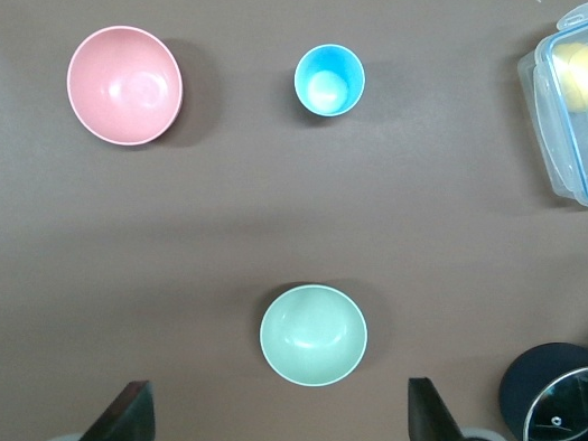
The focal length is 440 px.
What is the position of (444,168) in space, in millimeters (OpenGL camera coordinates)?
(194, 67, -554)

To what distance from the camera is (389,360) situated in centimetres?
59.3

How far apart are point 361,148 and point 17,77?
451mm

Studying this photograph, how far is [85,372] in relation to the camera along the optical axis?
24.24 inches

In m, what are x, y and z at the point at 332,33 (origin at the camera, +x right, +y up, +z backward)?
(0.048, 0.234, -0.540)

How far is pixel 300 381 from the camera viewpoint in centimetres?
56.1

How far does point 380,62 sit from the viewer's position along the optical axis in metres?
0.54

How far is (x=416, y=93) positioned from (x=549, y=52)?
151 mm

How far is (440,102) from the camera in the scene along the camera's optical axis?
544 millimetres

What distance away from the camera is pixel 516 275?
56.7cm

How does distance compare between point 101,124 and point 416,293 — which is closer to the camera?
point 101,124

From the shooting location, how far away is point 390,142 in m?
0.55

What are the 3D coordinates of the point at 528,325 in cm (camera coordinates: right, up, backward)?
(32.0, -14.3, -57.5)

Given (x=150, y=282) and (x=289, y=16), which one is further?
(x=150, y=282)

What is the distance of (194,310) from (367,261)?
0.25m

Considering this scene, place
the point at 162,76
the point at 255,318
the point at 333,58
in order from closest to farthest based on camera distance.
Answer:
1. the point at 333,58
2. the point at 162,76
3. the point at 255,318

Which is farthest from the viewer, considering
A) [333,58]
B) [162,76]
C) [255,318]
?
[255,318]

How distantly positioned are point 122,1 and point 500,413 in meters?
0.74

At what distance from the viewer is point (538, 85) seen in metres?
0.48

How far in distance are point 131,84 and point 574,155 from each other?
53.0cm

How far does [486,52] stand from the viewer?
533 millimetres

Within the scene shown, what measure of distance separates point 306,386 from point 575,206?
1.431 ft

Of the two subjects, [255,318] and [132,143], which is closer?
[132,143]
